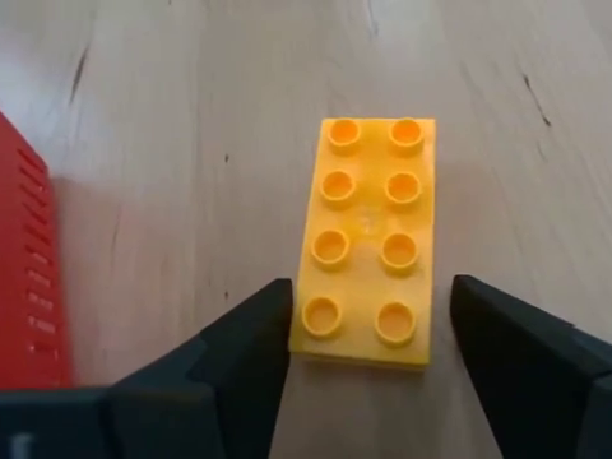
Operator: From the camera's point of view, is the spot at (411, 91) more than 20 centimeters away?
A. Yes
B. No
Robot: B
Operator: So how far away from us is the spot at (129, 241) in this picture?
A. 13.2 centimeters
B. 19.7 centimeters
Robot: A
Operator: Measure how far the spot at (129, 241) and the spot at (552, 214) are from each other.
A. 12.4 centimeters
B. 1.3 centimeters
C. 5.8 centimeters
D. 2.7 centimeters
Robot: A
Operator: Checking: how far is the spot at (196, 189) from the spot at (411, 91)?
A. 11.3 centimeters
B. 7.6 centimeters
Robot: B
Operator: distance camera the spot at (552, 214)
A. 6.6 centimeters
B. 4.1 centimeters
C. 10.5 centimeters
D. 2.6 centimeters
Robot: C
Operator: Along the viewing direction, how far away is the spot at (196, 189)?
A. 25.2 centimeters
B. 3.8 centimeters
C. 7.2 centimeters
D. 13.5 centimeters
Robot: D
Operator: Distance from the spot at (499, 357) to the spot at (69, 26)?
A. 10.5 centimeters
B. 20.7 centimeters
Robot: B
